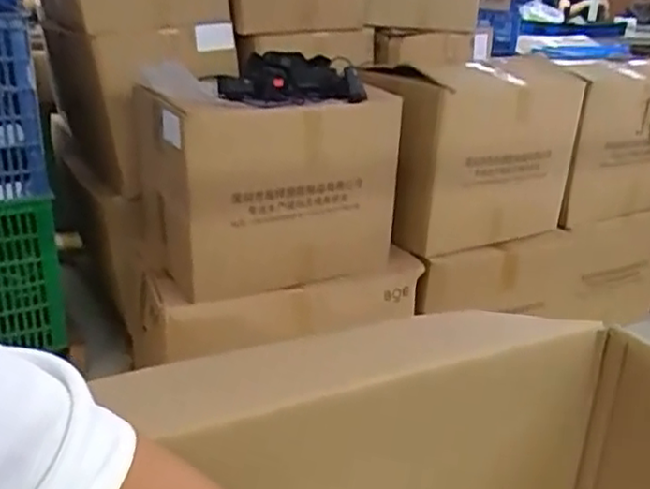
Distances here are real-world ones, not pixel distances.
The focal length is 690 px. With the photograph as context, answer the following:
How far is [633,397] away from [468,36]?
1.532 m

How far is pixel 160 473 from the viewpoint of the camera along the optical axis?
378 mm

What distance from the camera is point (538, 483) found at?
65.8 centimetres

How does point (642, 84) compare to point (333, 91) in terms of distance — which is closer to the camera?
point (333, 91)

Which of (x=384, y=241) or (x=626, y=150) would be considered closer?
(x=384, y=241)

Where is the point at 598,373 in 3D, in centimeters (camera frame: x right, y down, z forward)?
(25.1, 11.8, 61.8)

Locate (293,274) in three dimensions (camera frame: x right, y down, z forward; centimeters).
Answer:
(-6.9, 6.5, 151.7)

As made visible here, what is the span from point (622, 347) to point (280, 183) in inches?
36.04

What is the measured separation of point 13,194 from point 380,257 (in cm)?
83.7

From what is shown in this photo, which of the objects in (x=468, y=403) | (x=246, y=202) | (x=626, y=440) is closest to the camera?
(x=468, y=403)

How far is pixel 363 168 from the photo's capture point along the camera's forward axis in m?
1.492

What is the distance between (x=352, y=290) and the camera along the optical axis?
5.079 feet

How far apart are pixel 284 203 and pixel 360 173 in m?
0.183

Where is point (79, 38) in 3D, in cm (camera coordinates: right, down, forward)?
(-59.5, -49.7, 171.8)

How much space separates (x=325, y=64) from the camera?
1.467 metres

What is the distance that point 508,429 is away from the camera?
609 millimetres

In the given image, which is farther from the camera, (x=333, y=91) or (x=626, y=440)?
(x=333, y=91)

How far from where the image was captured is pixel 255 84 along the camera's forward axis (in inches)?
56.32

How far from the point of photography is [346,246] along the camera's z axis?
5.018 ft

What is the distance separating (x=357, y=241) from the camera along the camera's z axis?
5.037 ft

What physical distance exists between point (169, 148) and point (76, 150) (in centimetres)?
70.9

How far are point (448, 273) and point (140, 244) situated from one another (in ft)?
2.529

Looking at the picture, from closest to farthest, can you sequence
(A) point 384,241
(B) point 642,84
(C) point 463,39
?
(A) point 384,241 < (B) point 642,84 < (C) point 463,39
